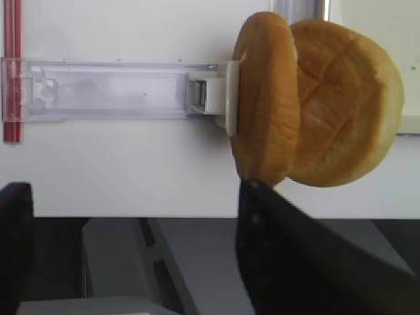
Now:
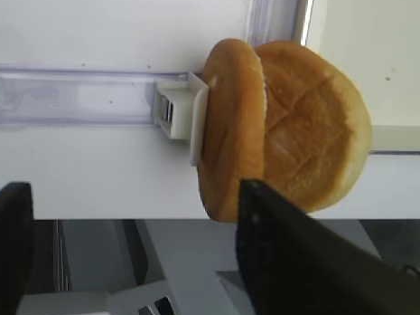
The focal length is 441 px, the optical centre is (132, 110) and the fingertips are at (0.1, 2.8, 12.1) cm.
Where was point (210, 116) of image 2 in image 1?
[242, 87]
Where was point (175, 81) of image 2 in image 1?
[206, 71]
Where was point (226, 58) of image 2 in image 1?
[253, 25]
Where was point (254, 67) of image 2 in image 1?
[282, 25]
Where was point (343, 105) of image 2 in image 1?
[371, 61]
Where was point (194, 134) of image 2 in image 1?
[229, 103]
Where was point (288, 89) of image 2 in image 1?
[316, 59]
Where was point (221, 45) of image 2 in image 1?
[249, 20]
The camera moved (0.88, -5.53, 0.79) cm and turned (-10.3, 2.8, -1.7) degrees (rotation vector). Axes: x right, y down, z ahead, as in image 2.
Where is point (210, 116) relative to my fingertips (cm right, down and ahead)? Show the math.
Match in image 1: (242, 87)
Lens distortion: small
Corrected for the turn = (242, 87) rotated by (10.3, -2.8, 1.7) degrees = (224, 10)
Disparity in y = 10 - 116 = -106 px
Pixels from centre = 10 - 110 = -100 px
Depth = (focal length · move down - pixels from centre · move ahead) / disparity = (441 · (-5.53) - (-100) · 0.79) / (-106) = (-2438.73 - (-79)) / (-106) = -2359.73 / (-106) = 22.3 cm
Right of the camera = (x - centre x) · depth / focal length = (210 - 132) · 22.3 / 441 = 3.9 cm
Down from the camera = (y - centre y) · depth / focal length = (116 - 110) · 22.3 / 441 = 0.3 cm
Offset = (right, down, depth) - fingertips = (3.9, 0.3, 22.3) - (0.1, 2.8, 12.1) = (3.8, -2.5, 10.2) cm
Between the fingers? no
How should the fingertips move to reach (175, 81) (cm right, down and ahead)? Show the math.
Match in image 1: (206, 71)
Lens distortion: small
Corrected for the turn = (206, 71) rotated by (10.3, -2.8, 1.7) degrees = (188, -9)
Disparity in y = -9 - 81 = -90 px
Pixels from centre = -9 - 110 = -119 px
Depth = (focal length · move down - pixels from centre · move ahead) / disparity = (441 · (-5.53) - (-119) · 0.79) / (-90) = (-2438.73 - (-94.01)) / (-90) = -2344.72 / (-90) = 26.1 cm
Right of the camera = (x - centre x) · depth / focal length = (175 - 132) · 26.1 / 441 = 2.5 cm
Down from the camera = (y - centre y) · depth / focal length = (81 - 110) · 26.1 / 441 = -1.7 cm
Offset = (right, down, depth) - fingertips = (2.5, -1.7, 26.1) - (0.1, 2.8, 12.1) = (2.4, -4.5, 14.0) cm
Between the fingers? no
